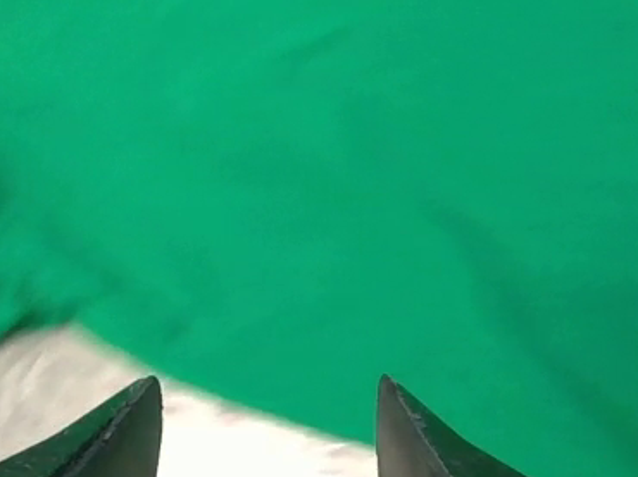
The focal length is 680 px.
Looking at the gripper, is the green cloth near (492,154) off to its left or its right? -> The green cloth near (492,154) lies to the gripper's right.
In the approach direction, what's the distance between the fingertips and the green cloth near (492,154) in mm? -> The axial distance from the jaws to the green cloth near (492,154) is 172 mm.
